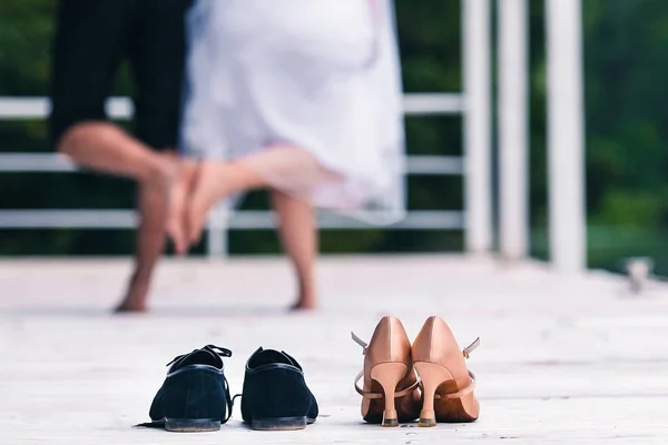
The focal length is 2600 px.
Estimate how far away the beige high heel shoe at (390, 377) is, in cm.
327.0
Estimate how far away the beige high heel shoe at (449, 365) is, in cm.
327.2
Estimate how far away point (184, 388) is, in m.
3.238
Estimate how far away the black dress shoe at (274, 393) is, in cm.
324.4
